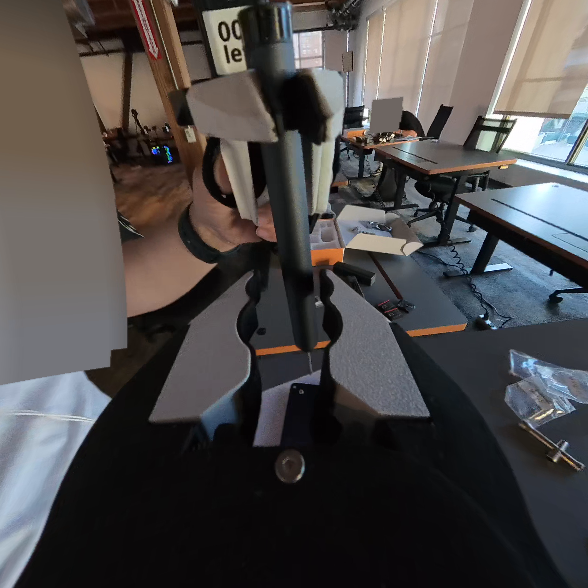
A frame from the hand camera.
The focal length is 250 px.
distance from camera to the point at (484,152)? 227 centimeters
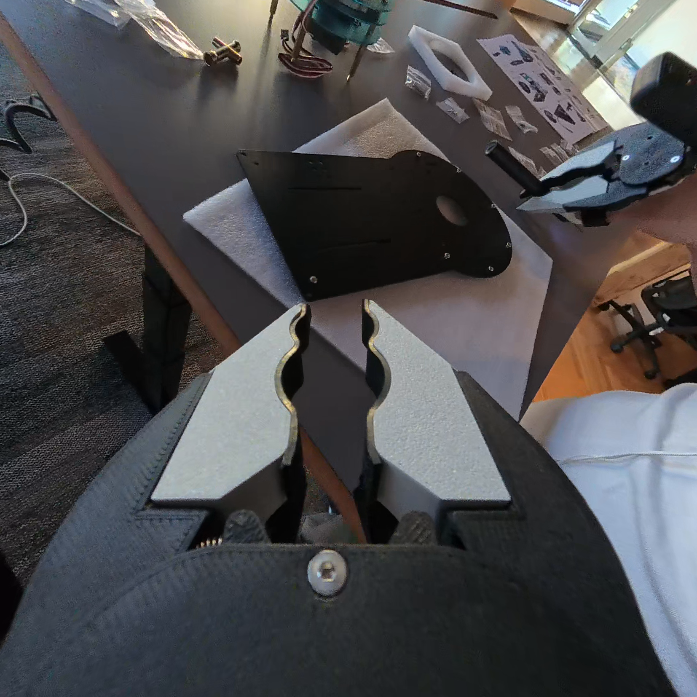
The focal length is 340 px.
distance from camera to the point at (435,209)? 33 centimeters
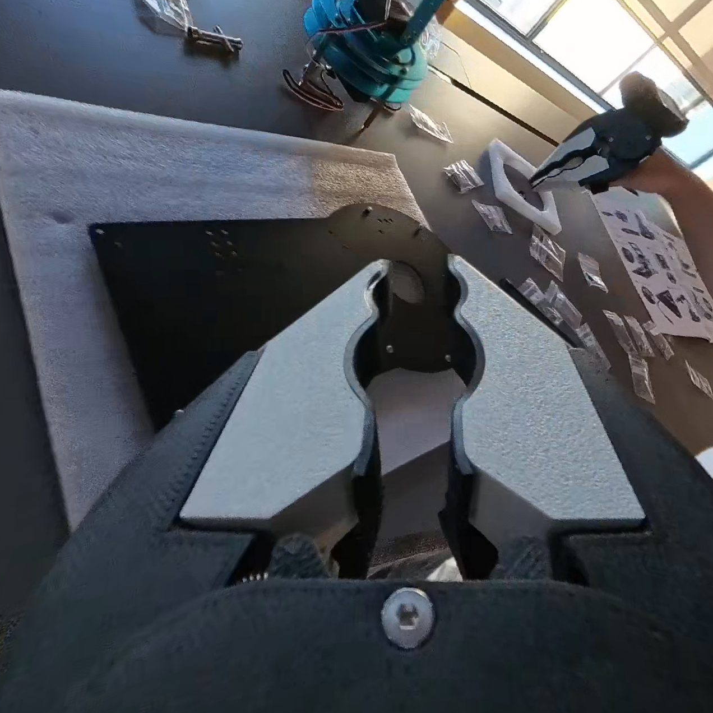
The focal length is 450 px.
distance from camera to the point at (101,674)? 5 centimeters
